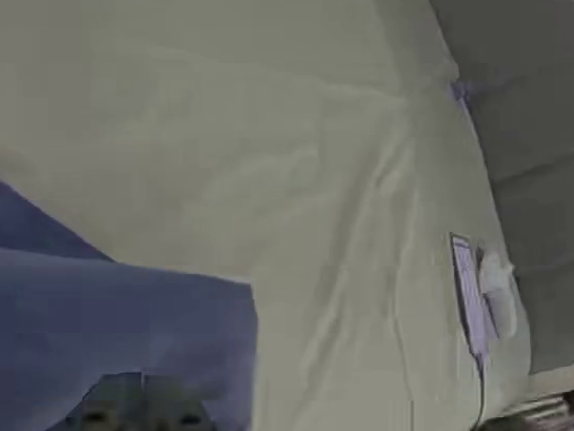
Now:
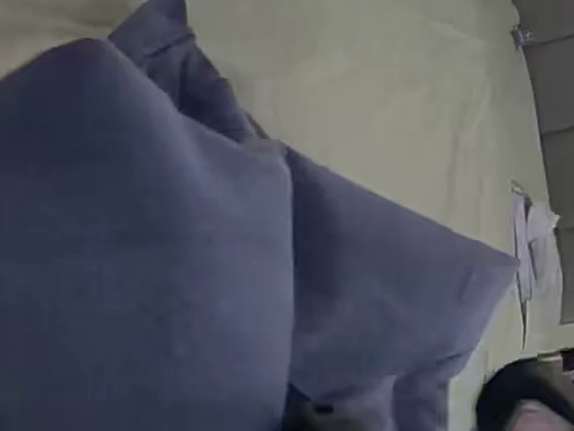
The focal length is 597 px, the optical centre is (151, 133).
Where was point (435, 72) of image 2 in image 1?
[326, 133]
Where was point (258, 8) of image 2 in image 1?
[47, 92]
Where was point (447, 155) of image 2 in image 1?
[343, 215]
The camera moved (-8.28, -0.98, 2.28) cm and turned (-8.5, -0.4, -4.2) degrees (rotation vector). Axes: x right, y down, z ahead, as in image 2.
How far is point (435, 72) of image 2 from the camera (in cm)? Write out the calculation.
Same point in image 1: (326, 133)
Lens distortion: too large to triangulate
Depth: about 45.8 cm
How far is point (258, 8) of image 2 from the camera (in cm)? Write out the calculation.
Same point in image 1: (47, 92)
Lens distortion: small
Without the rotation = (47, 92) rotated by (8.5, 0.4, 4.2) degrees = (56, -6)
Disparity in x = 56 - 258 = -202 px
Pixels from centre = 56 - 151 = -95 px
Depth = (focal length * move right - pixels from centre * move ahead) / disparity = (597 * (-8.28) - (-95) * 2.28) / (-202) = (-4943.16 - (-216.6)) / (-202) = -4726.56 / (-202) = 23.4 cm
